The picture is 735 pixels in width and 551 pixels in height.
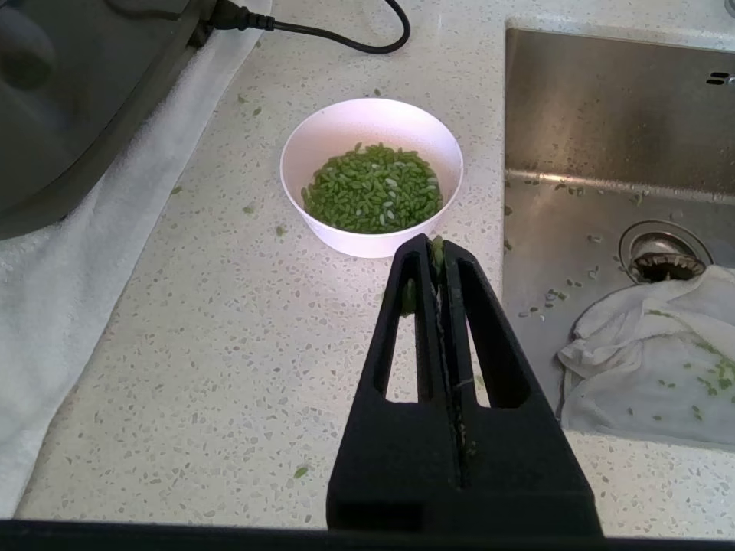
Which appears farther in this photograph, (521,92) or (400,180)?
(521,92)

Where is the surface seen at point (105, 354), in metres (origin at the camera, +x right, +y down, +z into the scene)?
(-0.171, 0.052, 0.330)

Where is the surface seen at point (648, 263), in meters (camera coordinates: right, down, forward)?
(0.339, -0.014, 0.579)

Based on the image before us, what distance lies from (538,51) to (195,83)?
34.2 cm

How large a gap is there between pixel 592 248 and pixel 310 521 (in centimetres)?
47.1

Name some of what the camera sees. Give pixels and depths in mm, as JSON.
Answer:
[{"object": "chopped greens", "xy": [373, 190], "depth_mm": 373}, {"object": "crumpled white rag", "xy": [723, 360], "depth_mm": 493}]

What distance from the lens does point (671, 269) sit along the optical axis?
0.575 metres

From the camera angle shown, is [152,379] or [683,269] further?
[683,269]

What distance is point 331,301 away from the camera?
1.130ft

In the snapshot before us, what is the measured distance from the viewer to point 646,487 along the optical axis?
10.39 inches

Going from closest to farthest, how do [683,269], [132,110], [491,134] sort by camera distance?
1. [132,110]
2. [491,134]
3. [683,269]

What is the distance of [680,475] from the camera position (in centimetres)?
26.7

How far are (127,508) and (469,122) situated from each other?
37.7 centimetres

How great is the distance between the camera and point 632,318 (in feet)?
1.739

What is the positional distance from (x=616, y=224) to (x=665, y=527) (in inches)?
17.11

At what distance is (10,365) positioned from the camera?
325 millimetres

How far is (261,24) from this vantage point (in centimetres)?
47.5

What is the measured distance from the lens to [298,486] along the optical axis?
0.921ft
